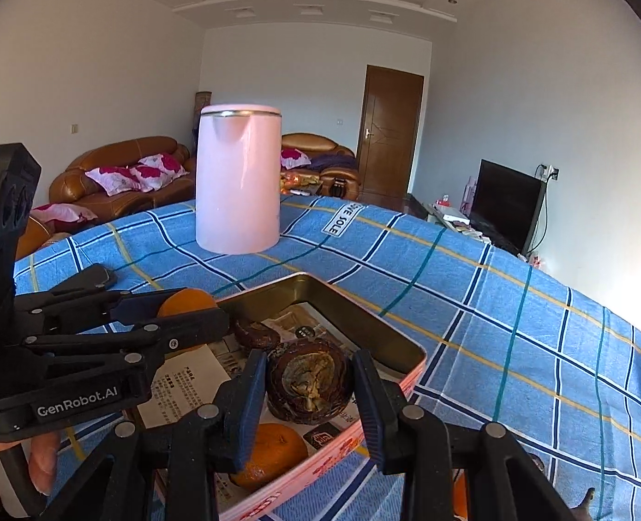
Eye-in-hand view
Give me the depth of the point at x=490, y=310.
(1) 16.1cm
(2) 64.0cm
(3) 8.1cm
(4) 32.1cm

(4)

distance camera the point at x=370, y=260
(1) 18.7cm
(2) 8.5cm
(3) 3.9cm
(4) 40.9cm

(4)

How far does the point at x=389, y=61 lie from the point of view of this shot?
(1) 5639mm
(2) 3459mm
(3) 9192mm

(2)

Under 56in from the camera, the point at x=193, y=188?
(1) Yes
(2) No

(2)

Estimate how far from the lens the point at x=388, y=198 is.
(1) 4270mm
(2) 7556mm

(1)

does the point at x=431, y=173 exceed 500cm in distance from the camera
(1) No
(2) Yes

(1)

